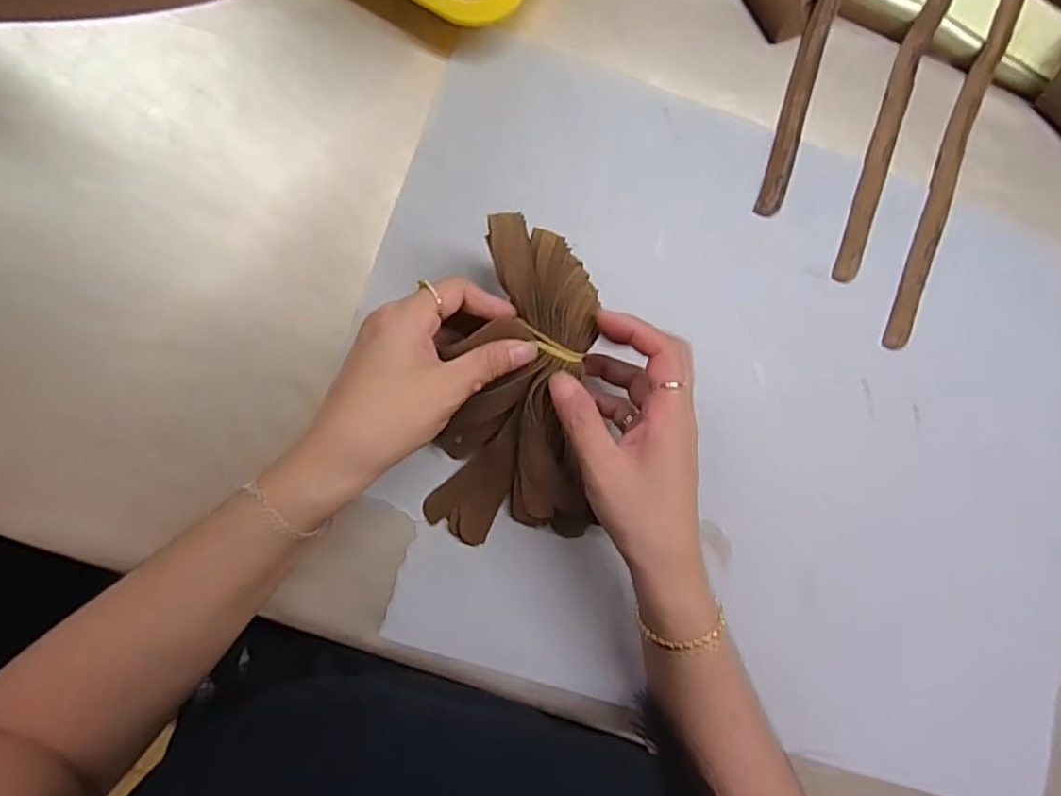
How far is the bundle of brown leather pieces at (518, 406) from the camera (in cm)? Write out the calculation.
Endpoints: (490, 214), (484, 542)
Actual span ≈ 19.0 cm
Apparent span = √((490 - 484)² + (542 - 214)²) = 328 px
Focal length ≈ 610 px
Distance from the camera = focal length · actual span / apparent span = 610 · 19.0 / 328 = 35.3 cm
